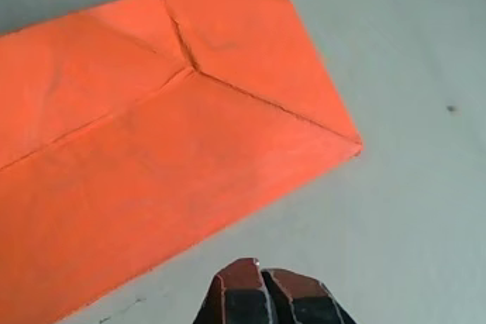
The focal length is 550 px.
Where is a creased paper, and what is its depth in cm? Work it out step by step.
Pixel: (57, 206)
Edges: (23, 28), (147, 270)
Size in the image = sqrt((147 - 23)^2 + (270 - 28)^2) = 272 px
Physical size: about 7.9 cm
Distance from the camera = focal length * physical size / size in the image = 550 * 7.9 / 272 = 16.0 cm
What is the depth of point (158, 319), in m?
0.150
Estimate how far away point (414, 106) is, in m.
0.207
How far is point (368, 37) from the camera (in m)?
0.216
